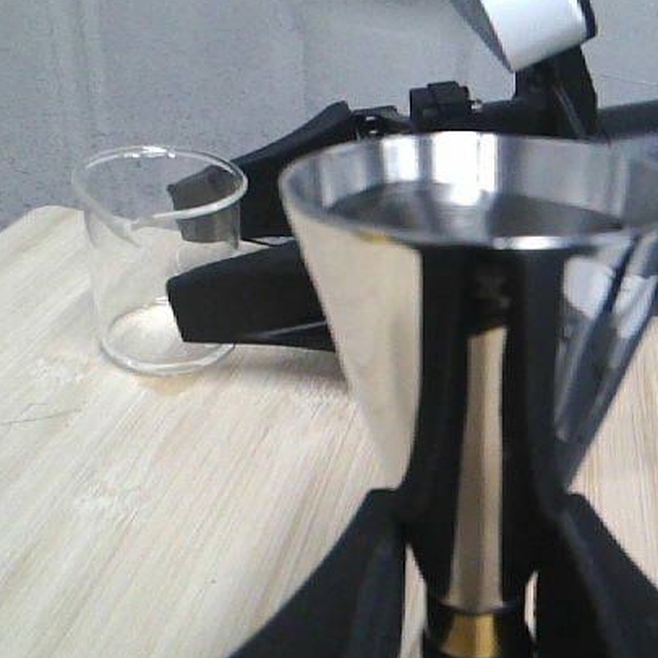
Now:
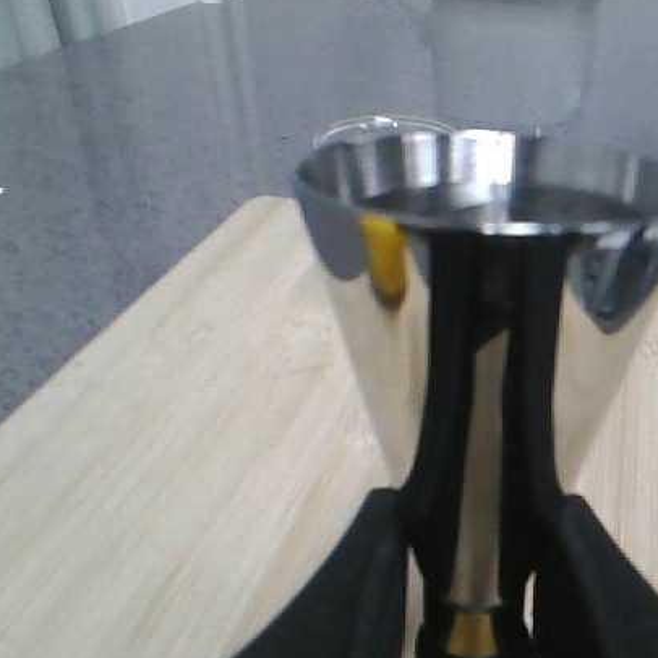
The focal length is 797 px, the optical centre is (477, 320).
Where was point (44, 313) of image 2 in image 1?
out of view
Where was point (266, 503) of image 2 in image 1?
out of view
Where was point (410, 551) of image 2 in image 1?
on the gripper
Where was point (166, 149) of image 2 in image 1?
out of view
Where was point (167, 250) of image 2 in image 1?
out of view
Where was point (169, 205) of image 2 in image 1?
out of view
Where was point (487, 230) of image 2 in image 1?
moved
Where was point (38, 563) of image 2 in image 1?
out of view
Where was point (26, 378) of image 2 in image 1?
out of view
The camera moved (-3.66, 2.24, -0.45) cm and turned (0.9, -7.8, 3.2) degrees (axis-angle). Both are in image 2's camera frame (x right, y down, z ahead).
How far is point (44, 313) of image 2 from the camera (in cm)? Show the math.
Match in image 1: out of view, so can't triangulate
Depth by eye ≈ 31.9 cm
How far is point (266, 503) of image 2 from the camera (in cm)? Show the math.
Match in image 1: out of view, so can't triangulate
Depth by eye ≈ 20.9 cm
